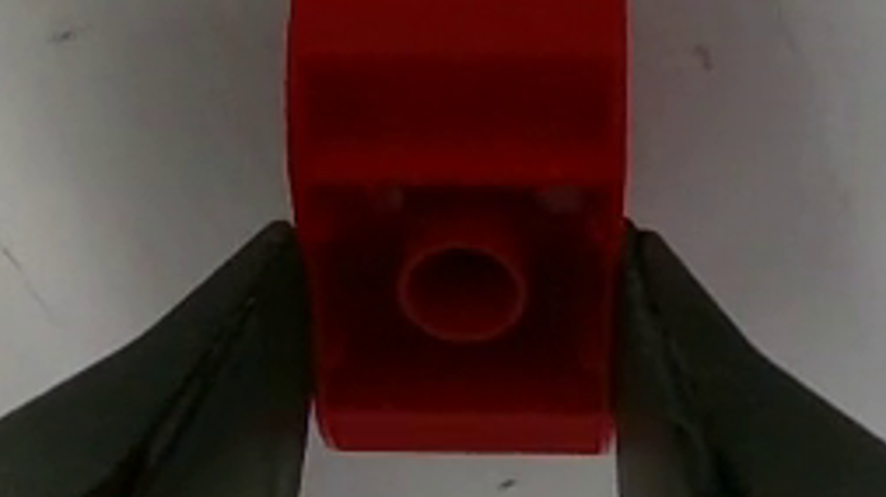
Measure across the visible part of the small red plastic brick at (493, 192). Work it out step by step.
Actual size ≈ 3.1 cm
Edge pixels: (292, 192), (621, 192)
Apparent size = 621 − 292 = 329 px
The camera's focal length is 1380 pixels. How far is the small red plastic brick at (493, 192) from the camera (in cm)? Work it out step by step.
Distance from the camera = focal length × actual size / apparent size = 1380 × 3.1 / 329 = 13.0 cm
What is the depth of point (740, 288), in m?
0.164
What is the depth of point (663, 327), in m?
0.110
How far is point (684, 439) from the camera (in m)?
0.087
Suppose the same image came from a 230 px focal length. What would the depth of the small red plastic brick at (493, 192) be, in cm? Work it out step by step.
Distance from the camera = focal length × actual size / apparent size = 230 × 3.1 / 329 = 2.2 cm
